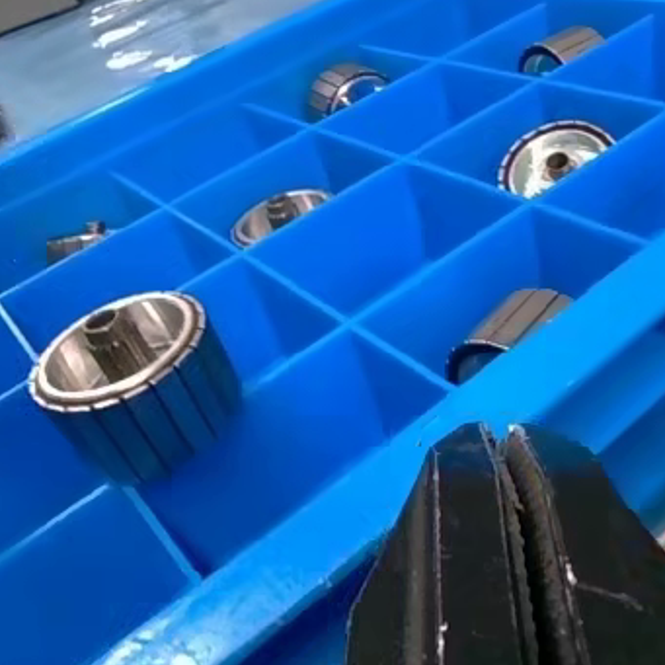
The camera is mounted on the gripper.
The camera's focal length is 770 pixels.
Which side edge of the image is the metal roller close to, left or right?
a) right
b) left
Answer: b
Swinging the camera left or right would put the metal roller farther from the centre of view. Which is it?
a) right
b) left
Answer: a
